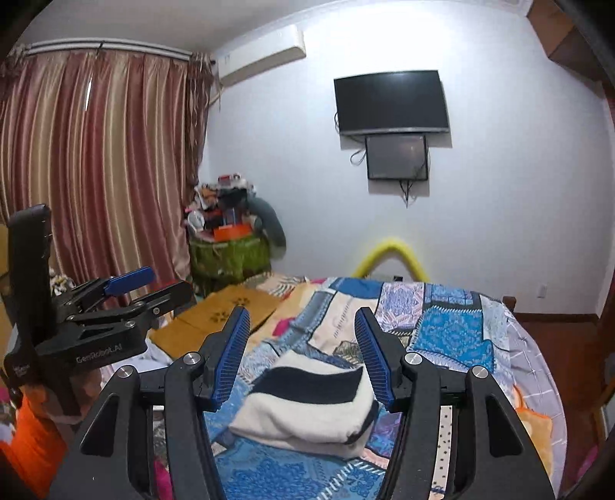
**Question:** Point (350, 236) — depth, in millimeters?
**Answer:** 1693 millimeters.

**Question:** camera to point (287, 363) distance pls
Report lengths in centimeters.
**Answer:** 47.9 centimeters.

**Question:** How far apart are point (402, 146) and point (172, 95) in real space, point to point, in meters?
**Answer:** 1.993 meters.

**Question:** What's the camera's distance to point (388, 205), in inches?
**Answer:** 59.0 inches.

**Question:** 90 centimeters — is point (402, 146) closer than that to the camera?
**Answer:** No.

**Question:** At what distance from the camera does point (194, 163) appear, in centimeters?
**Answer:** 195.1 centimeters.

